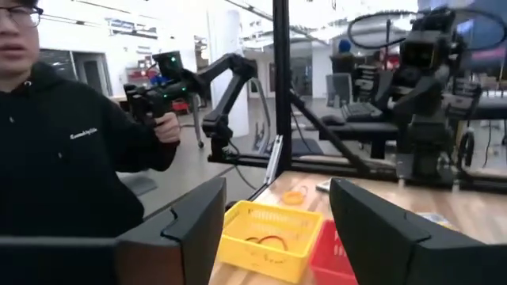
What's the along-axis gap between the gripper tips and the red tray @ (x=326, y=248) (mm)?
201 millimetres

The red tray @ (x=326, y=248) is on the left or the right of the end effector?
Right

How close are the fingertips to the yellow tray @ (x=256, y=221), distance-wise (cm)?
37.0 centimetres

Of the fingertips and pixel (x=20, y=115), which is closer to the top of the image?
Pixel (x=20, y=115)

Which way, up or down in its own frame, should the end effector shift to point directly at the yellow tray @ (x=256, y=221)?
Down

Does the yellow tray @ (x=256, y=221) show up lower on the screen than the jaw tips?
Yes

